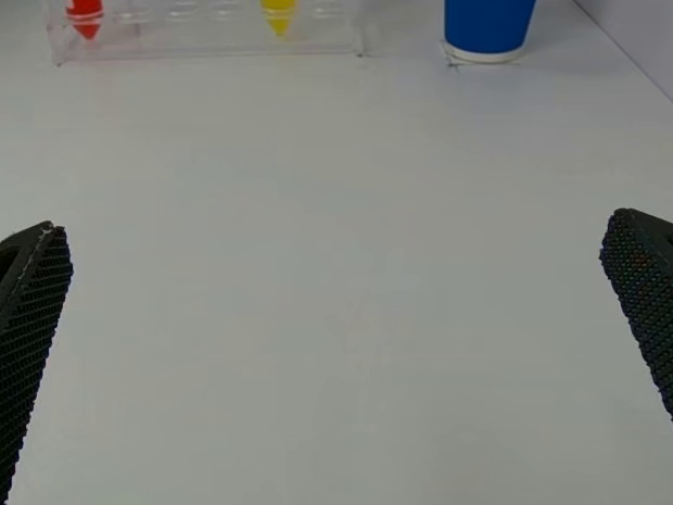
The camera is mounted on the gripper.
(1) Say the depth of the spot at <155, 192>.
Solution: I'd say 0.388 m.
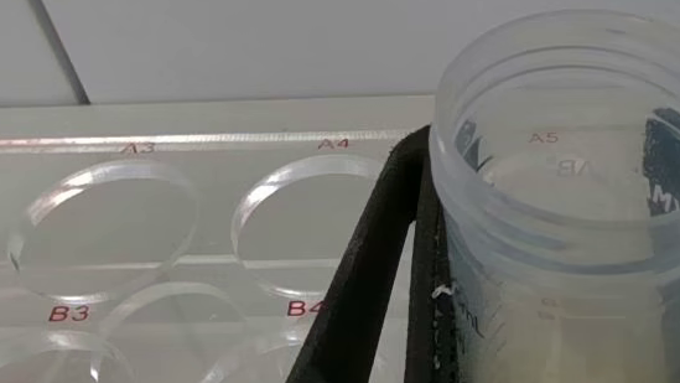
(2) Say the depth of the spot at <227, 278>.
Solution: I'd say 0.210 m.
